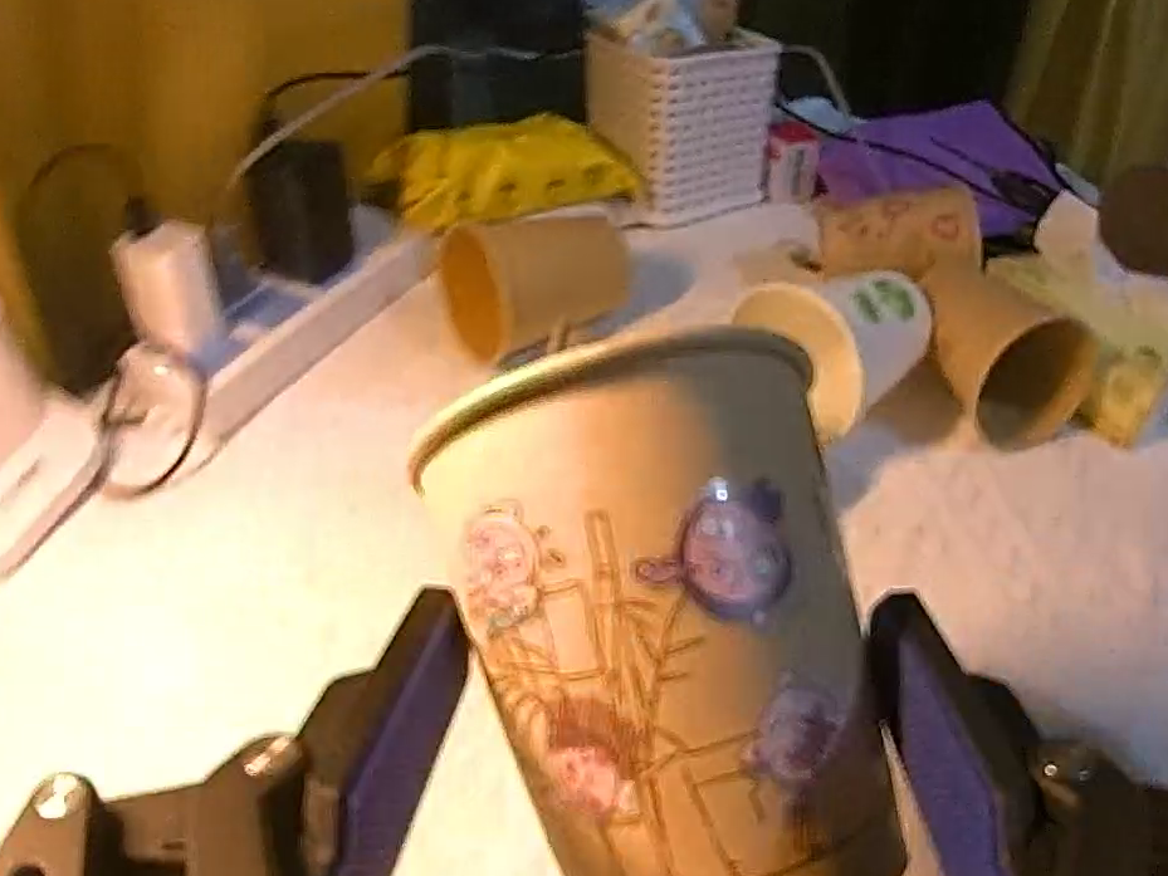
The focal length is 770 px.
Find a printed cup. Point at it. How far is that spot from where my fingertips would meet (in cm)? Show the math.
Where the fingertips would meet: at (663, 616), depth ≈ 13.1 cm
Printed cup: at (656, 645), depth ≈ 8.9 cm
Forward = object depth − fingertip depth = 8.9 − 13.1 = -4.2 cm
Right of the fingertips ≈ -0.1 cm
Down from the fingertips ≈ -0.7 cm
Straight-line distance = √(forward² + right² + down²) = √((-4.2)² + (-0.1)² + (-0.7)²) = 4.3 cm
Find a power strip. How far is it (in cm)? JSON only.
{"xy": [292, 343], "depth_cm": 34.0}
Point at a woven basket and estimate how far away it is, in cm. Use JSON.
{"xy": [684, 123], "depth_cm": 44.2}
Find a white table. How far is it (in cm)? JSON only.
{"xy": [1109, 582], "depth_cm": 28.2}
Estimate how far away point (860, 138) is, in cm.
52.4
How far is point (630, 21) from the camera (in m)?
0.417
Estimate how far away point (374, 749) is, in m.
0.078
